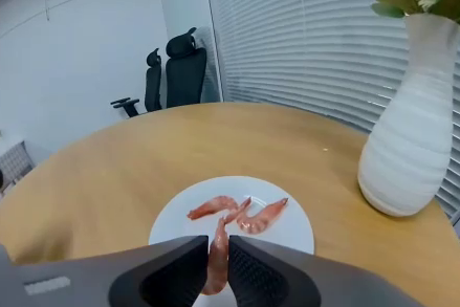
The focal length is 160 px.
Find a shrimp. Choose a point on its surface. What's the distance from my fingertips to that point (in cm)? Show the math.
Where the fingertips would meet: pixel (208, 232), depth ≈ 10.7 cm
Shrimp: pixel (220, 203), depth ≈ 17.5 cm
Ahead = object depth − fingertip depth = 17.5 − 10.7 = 6.8 cm
Right of the fingertips ≈ 0.9 cm
Down from the fingertips ≈ -0.2 cm
Total distance = √(ahead² + right² + down²) = √(6.8² + 0.9² + (-0.2)²) = 6.9 cm
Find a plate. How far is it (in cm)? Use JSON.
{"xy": [292, 231], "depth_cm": 13.3}
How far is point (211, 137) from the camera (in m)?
0.351
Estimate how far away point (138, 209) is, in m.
0.191
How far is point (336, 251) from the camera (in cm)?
11.4
